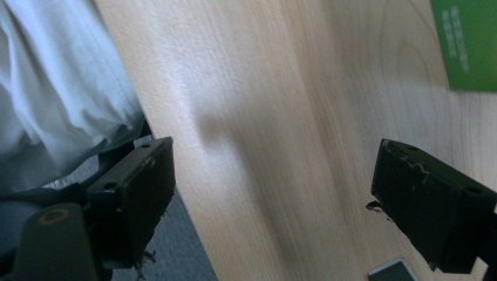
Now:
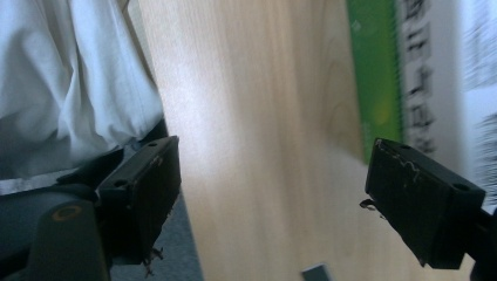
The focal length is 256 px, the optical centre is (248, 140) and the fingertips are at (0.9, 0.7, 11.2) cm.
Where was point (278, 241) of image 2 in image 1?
[325, 235]
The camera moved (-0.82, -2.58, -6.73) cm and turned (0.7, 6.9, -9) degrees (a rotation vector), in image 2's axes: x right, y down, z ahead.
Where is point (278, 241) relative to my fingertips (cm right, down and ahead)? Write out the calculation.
Same point in image 1: (325, 235)
Lens distortion: small
With the camera's turn undone = (325, 235) rotated by (-0.7, -6.9, 9) degrees = (277, 244)
Parallax in y = 244 - 241 = 3 px, too small to triangulate
Depth by eye ≈ 21.0 cm
Right of the camera = (x - centre x) · depth / focal length = (278 - 248) · 21.0 / 256 = 2.5 cm
Down from the camera = (y - centre y) · depth / focal length = (241 - 140) · 21.0 / 256 = 8.3 cm
From the fingertips = (right, down, depth) - fingertips = (2.5, 8.3, 21.0) - (0.9, 0.7, 11.2) = (1.6, 7.6, 9.8) cm
Would closing now pinch that exact spot? no
